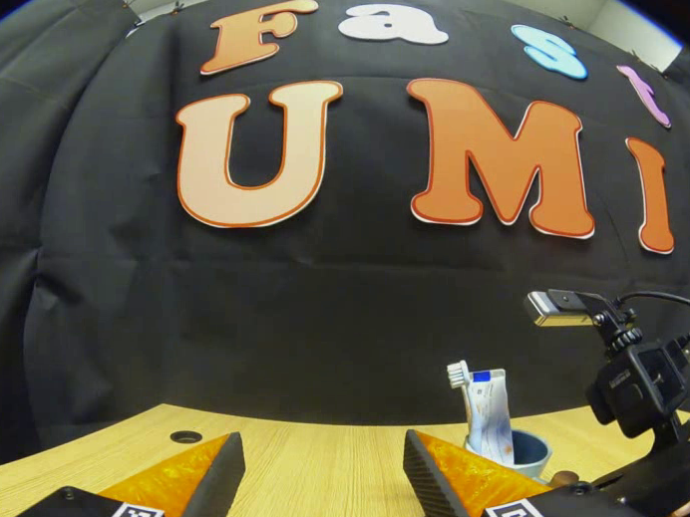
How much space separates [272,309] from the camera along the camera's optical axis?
52.9 cm

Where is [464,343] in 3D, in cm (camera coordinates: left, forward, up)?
(-21.3, 51.0, -16.3)

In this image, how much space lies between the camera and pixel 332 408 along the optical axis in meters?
0.53

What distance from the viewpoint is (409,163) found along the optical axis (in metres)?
0.51

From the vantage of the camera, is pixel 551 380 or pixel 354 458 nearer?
pixel 354 458

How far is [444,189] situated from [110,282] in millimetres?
667

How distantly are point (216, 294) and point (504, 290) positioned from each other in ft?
1.69

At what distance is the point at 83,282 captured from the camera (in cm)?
45.8

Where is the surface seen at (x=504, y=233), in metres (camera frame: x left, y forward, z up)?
(-0.278, 0.503, 0.057)

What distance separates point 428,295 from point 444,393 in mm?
217

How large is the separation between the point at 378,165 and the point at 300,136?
0.15 metres

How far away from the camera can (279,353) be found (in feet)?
1.73

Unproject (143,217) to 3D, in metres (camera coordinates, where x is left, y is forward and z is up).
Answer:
(0.411, 0.551, 0.109)

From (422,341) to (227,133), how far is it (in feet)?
1.85

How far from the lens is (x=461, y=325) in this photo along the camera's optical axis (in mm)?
510

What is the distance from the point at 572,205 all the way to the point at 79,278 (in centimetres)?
96.6

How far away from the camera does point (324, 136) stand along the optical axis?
524 mm

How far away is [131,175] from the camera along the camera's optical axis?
1.787 feet

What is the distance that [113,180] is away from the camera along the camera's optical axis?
0.51m
